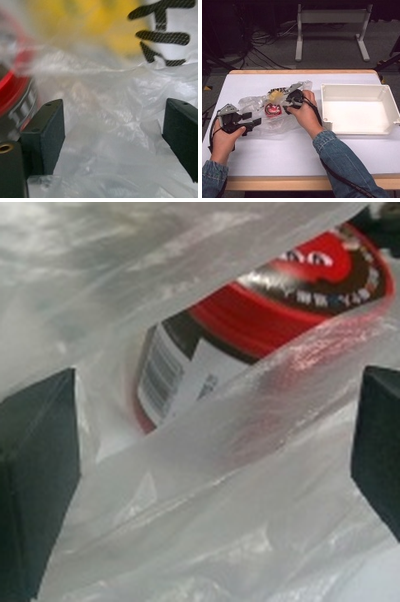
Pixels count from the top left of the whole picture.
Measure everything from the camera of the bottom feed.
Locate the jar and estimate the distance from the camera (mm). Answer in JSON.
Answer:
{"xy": [239, 338], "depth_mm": 139}

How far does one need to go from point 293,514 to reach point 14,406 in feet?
0.367

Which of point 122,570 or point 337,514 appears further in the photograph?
point 337,514

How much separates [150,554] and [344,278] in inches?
3.84

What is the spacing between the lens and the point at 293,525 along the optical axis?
17.1cm

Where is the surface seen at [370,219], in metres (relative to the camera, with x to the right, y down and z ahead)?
(0.062, -0.066, 0.187)

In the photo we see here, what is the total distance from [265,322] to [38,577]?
8.4 cm

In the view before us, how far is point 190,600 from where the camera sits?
0.475 ft

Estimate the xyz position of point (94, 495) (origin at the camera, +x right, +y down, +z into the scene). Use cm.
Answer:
(-3.3, 2.9, 15.8)

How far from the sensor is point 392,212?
0.600 feet

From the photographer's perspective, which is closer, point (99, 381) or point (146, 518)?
point (146, 518)

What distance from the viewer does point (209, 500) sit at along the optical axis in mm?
166

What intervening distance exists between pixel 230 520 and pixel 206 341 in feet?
0.199

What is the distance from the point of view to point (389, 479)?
0.097 metres

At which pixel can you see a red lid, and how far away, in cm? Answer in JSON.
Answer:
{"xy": [298, 285], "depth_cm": 13.6}

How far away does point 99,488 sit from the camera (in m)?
0.160

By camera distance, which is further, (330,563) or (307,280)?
(330,563)

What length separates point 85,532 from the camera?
150 millimetres

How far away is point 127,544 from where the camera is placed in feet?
0.493
